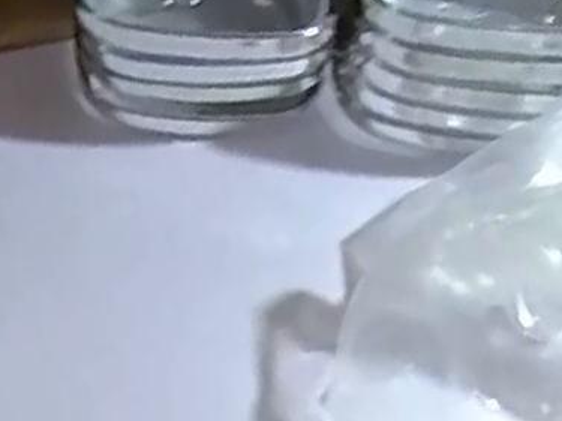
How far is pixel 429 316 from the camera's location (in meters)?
0.412

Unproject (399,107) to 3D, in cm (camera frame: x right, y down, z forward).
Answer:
(5.3, -4.6, 44.8)

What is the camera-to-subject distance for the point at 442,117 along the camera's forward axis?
1.498ft

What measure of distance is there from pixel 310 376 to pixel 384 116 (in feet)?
0.427

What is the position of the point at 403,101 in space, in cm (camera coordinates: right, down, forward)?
(5.5, -4.8, 44.7)

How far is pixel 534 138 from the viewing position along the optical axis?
1.444 feet

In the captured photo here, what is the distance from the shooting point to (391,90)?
44.5cm

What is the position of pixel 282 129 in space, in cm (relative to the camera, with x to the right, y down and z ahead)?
(0.1, -3.9, 47.9)

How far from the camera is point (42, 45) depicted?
0.488 metres

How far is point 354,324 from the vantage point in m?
0.399

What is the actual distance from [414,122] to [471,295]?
0.088 m

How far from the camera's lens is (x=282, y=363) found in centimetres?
39.4

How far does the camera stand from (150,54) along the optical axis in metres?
0.424

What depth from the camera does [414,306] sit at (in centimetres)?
41.0
